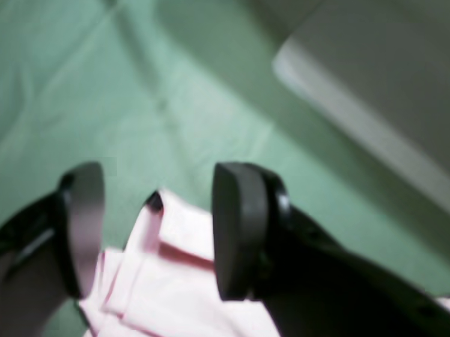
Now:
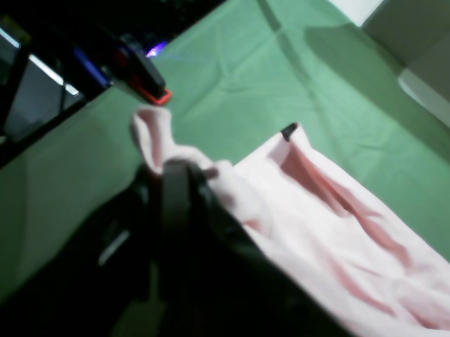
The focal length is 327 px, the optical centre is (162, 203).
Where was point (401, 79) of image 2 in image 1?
[281, 57]
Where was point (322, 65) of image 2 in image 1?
[178, 54]
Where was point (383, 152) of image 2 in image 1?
hidden
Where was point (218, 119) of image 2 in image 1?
[18, 177]
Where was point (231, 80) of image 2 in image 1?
[39, 105]
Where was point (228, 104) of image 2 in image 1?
[34, 148]
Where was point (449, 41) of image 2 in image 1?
[334, 8]
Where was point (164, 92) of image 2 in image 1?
out of view
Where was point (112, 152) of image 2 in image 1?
out of view
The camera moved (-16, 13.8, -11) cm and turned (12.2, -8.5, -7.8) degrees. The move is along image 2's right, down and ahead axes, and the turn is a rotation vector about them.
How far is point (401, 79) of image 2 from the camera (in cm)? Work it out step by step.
In image 1: (281, 57)
Lens distortion: small
With the camera's turn undone = (281, 57) rotated by (-12.2, 8.5, 7.8) degrees = (344, 147)
Shift in y = 147 - 79 = 68 px
Pixels from centre = 147 - 203 = -56 px
Depth = (focal length * move down - pixels from centre * move ahead) / shift = (327 * 13.8 - (-56) * (-11)) / 68 = (4512.6 - 616) / 68 = 3896.6 / 68 = 57.3 cm
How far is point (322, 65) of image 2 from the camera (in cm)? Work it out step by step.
In image 1: (178, 54)
Lens distortion: small
With the camera's turn undone = (178, 54) rotated by (-12.2, 8.5, 7.8) degrees = (239, 136)
Shift in x = 239 - 322 = -83 px
Pixels from centre = 239 - 162 = 77 px
Depth = (focal length * move right - pixels from centre * move ahead) / shift = (327 * (-16) - 77 * (-11)) / (-83) = (-5232 - (-847)) / (-83) = -4385 / (-83) = 52.8 cm
